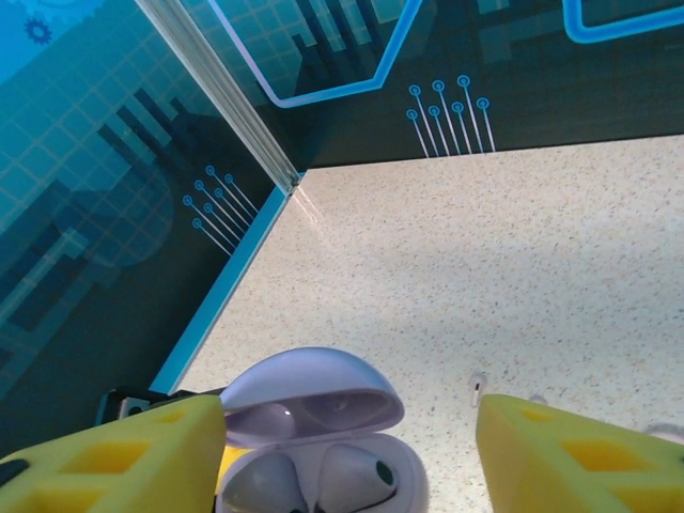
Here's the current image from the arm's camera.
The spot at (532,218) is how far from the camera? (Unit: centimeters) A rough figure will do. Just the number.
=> 54
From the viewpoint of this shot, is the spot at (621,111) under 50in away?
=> Yep
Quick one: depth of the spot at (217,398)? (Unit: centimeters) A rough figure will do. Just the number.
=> 9
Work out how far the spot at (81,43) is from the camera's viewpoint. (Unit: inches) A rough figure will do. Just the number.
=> 23
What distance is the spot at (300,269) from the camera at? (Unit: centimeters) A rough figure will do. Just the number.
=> 68
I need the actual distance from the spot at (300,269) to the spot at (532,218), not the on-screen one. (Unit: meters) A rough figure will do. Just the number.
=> 0.35
